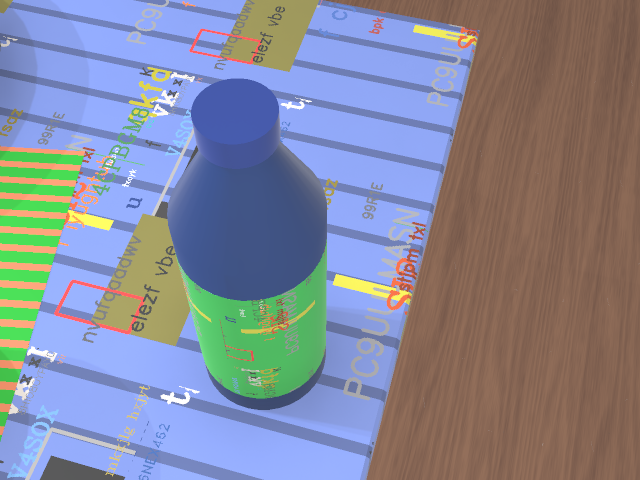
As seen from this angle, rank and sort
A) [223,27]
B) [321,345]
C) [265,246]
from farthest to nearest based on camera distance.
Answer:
[223,27] → [321,345] → [265,246]

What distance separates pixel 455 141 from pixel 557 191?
0.707 ft

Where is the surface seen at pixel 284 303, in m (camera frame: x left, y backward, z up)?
(0.014, -0.344, -0.026)

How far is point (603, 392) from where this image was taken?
135.8 cm

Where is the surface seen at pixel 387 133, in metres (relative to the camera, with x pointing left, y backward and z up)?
(-0.042, -0.529, 0.066)

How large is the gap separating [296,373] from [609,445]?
1.045 meters

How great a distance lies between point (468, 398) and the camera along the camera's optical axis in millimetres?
1352

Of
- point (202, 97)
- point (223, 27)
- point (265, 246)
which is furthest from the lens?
point (223, 27)

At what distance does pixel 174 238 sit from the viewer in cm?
32.8

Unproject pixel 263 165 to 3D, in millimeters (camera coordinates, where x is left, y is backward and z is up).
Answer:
(20, -299, 26)

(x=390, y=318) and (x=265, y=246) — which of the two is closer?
(x=265, y=246)

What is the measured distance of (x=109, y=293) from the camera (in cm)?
46.6

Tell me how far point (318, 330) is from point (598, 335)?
3.699 ft

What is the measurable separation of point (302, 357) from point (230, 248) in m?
0.099

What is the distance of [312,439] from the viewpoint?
420mm

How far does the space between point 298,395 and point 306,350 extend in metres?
0.044

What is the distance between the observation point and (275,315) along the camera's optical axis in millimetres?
349

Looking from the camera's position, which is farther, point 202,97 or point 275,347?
point 275,347

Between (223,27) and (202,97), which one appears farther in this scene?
(223,27)

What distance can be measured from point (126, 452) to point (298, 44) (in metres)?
0.293

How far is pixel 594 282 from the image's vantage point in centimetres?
147.0

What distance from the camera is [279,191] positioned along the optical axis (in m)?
0.308

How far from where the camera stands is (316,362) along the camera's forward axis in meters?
0.417
